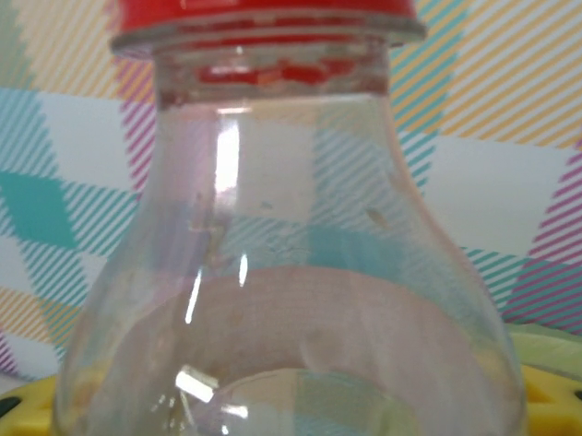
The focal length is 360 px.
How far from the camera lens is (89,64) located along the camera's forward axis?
0.30m

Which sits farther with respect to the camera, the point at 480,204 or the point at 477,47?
the point at 480,204

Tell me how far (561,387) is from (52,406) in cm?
8.8

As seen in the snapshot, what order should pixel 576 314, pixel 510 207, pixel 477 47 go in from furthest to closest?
pixel 576 314 > pixel 510 207 > pixel 477 47

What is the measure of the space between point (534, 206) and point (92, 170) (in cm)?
38.5

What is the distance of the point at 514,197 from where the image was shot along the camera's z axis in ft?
0.88

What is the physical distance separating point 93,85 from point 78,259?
206 millimetres

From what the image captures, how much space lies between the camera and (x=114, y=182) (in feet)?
1.15

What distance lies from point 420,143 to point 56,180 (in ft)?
1.15

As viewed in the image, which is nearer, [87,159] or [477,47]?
[477,47]

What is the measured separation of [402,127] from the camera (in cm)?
26.5

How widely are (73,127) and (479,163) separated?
1.149ft

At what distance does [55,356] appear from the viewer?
51.1cm

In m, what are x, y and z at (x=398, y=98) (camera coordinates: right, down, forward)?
(0.076, -0.085, 0.256)

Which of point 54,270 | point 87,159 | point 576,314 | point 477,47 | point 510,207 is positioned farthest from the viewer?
point 54,270

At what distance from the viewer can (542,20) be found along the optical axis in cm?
21.8

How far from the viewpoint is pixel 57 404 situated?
0.201ft

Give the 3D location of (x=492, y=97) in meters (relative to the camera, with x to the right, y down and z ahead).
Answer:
(0.135, -0.081, 0.242)

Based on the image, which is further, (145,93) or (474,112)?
(145,93)

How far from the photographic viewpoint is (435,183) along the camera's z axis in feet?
0.91

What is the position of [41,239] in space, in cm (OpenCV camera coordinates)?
(-29.0, 2.5, 41.4)

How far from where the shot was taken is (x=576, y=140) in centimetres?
24.2
